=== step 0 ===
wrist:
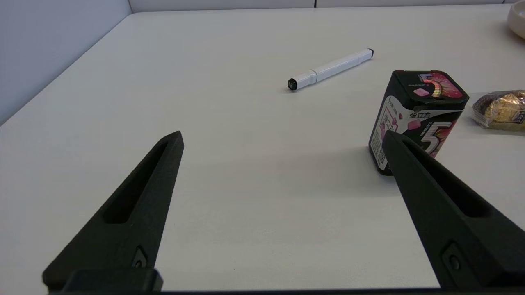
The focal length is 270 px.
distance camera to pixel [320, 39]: 45.1 cm
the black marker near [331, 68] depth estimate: 34.6 cm
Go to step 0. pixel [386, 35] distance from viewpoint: 45.9 cm
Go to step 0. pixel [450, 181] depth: 8.6 cm
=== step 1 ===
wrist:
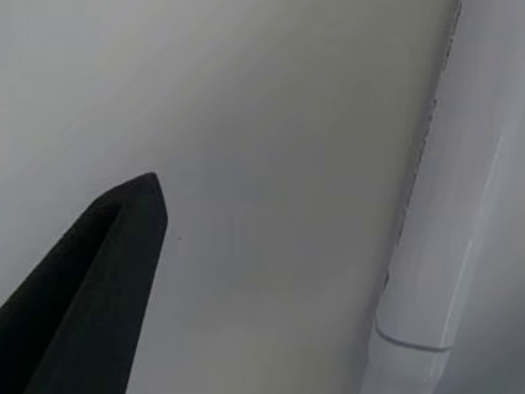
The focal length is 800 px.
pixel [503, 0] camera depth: 13.6 cm
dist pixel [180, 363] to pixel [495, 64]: 9.1 cm
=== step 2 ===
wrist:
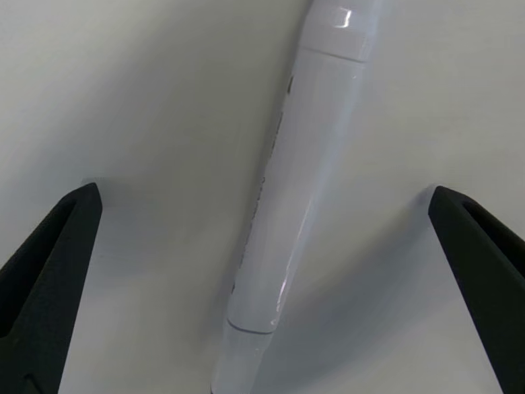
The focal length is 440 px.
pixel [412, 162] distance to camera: 12.8 cm
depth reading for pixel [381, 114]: 12.2 cm
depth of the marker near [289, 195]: 11.7 cm
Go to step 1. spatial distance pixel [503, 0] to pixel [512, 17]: 0.3 cm
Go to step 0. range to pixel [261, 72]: 36.8 cm
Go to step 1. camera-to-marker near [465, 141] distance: 14.3 cm
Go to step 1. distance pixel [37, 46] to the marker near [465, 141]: 8.2 cm
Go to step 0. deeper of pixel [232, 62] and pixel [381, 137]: pixel [232, 62]
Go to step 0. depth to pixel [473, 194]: 8.0 cm
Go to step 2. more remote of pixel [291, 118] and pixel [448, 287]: pixel [448, 287]
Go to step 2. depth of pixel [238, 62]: 11.4 cm
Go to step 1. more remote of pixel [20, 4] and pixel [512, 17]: pixel [20, 4]
